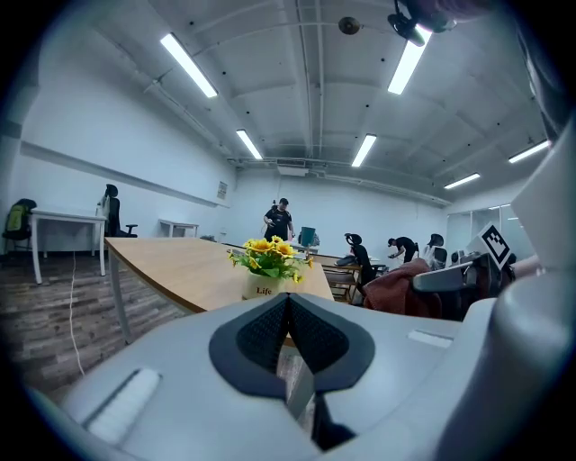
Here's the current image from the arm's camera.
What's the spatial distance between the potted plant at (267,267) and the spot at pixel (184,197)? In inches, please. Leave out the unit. 152.0
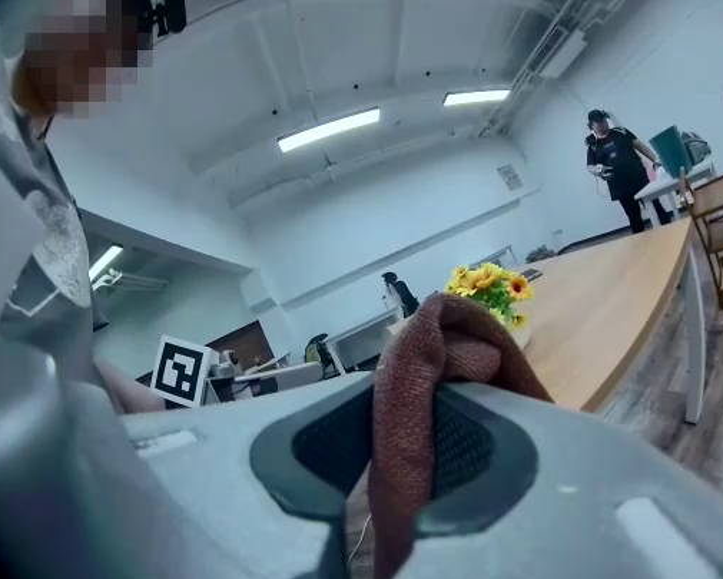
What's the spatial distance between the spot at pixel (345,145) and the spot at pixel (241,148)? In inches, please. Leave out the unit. 62.8
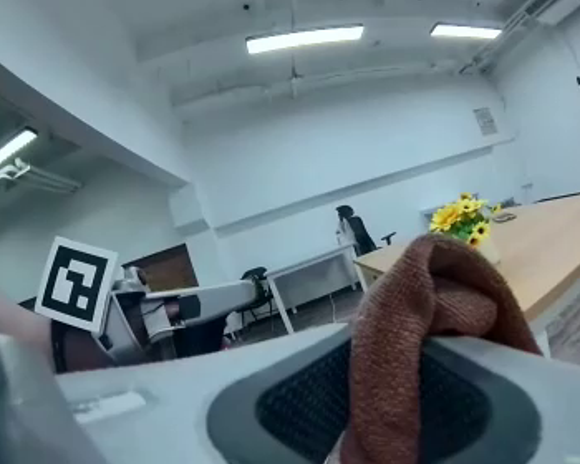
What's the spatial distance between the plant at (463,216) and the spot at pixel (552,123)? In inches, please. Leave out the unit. 183.8
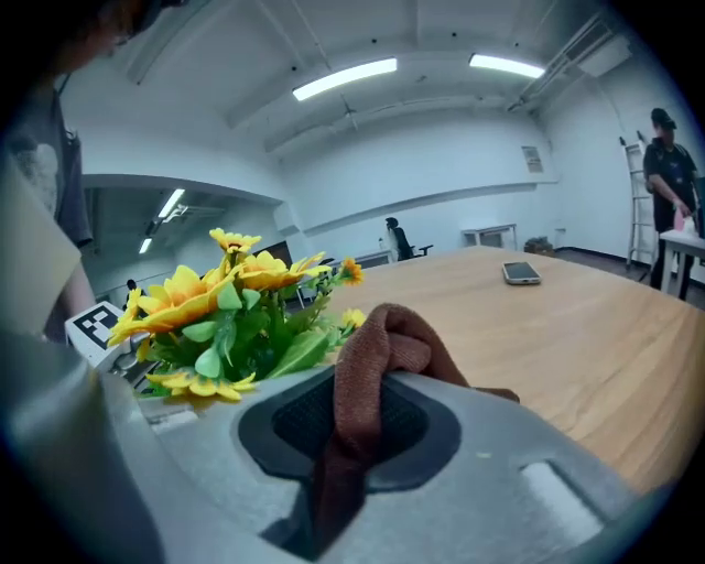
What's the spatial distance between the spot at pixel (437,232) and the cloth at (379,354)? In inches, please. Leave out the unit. 128.6
